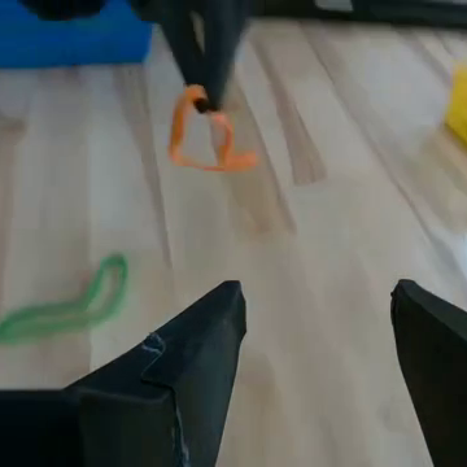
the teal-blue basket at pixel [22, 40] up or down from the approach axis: Up.
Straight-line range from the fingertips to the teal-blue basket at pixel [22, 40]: 0.358 m.
